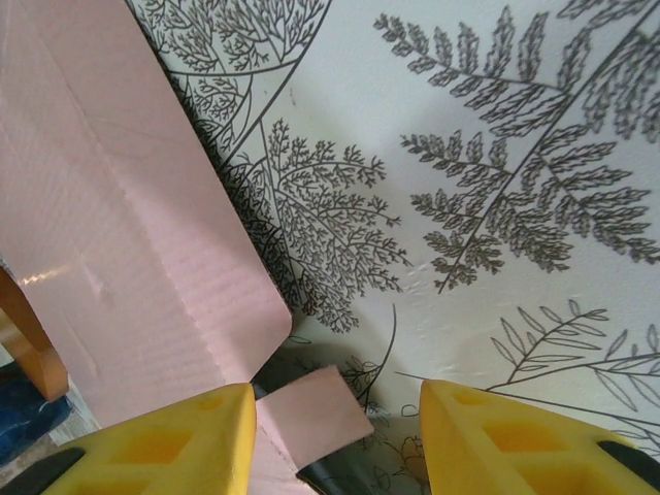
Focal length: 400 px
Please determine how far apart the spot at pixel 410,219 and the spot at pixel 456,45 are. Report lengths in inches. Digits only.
1.3
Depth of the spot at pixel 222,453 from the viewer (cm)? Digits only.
6.9
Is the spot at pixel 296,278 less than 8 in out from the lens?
Yes
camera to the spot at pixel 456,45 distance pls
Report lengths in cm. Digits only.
6.5
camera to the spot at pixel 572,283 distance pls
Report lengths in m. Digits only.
0.071
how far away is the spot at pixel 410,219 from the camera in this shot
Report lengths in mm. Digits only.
85
